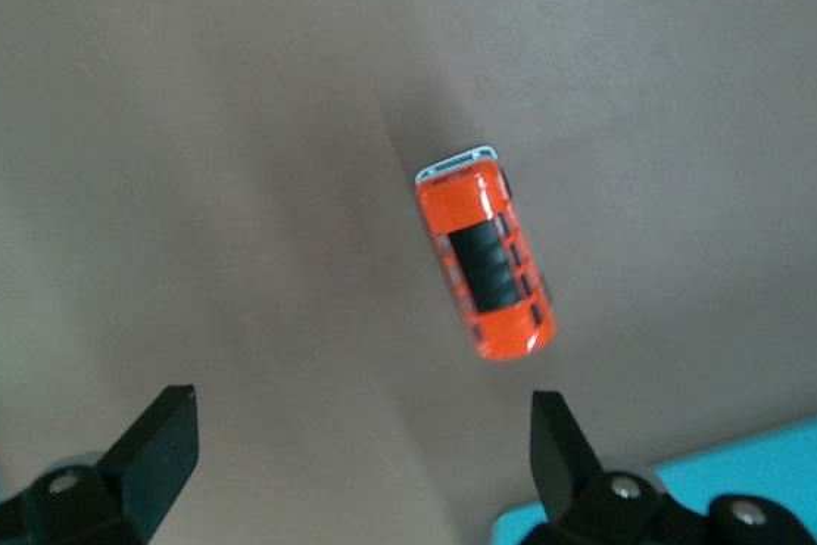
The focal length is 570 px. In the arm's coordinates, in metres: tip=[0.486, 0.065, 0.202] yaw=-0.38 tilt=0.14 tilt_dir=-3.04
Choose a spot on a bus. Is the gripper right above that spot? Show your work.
Bus: pixel (486, 268)
Spot straight below the gripper: (427, 231)
Gap right in the picture ~ 0.037 m
Gap up in the picture ~ -0.008 m
Picture right, in the arm's axes = (cos(yaw), sin(yaw)) = (cos(-0.38), sin(-0.38)) = (0.929, -0.371)
Picture up, in the arm's axes = (-sin(yaw), cos(yaw)) = (0.371, 0.929)
Move = gap right * picture right + gap up * picture up = 0.037 * (0.929, -0.371) + (-0.008) * (0.371, 0.929) = (0.031, -0.021) m
Target = tip + move = (0.486, 0.065) + (0.031, -0.021) = (0.517, 0.044) m
Distance to move = sqrt(0.031**2 + (-0.021)**2) = 0.037 m
Lined up (within 0.02 m)? 0.037 >= 0.02, so no
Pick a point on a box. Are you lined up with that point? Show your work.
Box: pixel (755, 454)
Spot straight below the gripper: (427, 231)
Gap right in the picture ~ 0.207 m
Gap up in the picture ~ -0.140 m
Picture right, in the arm's axes = (cos(yaw), sin(yaw)) = (cos(-0.38), sin(-0.38)) = (0.929, -0.371)
Picture up, in the arm's axes = (-sin(yaw), cos(yaw)) = (0.371, 0.929)
Move = gap right * picture right + gap up * picture up = 0.207 * (0.929, -0.371) + (-0.140) * (0.371, 0.929) = (0.140, -0.207) m
Target = tip + move = (0.486, 0.065) + (0.140, -0.207) = (0.626, -0.142) m
Distance to move = sqrt(0.140**2 + (-0.207)**2) = 0.250 m
Lined up (within 0.02 m)? 0.250 >= 0.02, so no
